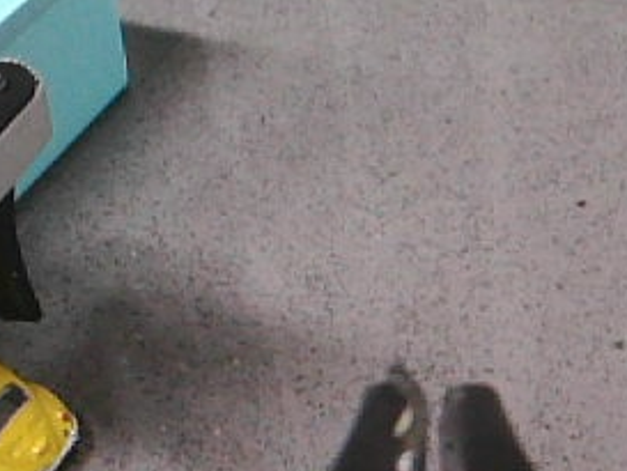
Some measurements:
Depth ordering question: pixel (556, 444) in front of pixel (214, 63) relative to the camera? yes
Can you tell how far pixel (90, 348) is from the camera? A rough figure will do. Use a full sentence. Seen from the camera, pixel (90, 348) lies at a depth of 0.52 m.
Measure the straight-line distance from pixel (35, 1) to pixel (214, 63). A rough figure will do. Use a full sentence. The estimated distance from pixel (214, 63) to pixel (35, 1) is 0.14 m.
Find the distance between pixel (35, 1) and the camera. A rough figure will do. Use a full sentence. The depth of pixel (35, 1) is 0.56 m.
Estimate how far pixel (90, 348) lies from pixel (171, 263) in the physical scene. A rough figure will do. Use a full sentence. A straight line from pixel (171, 263) to pixel (90, 348) would be 0.06 m long.
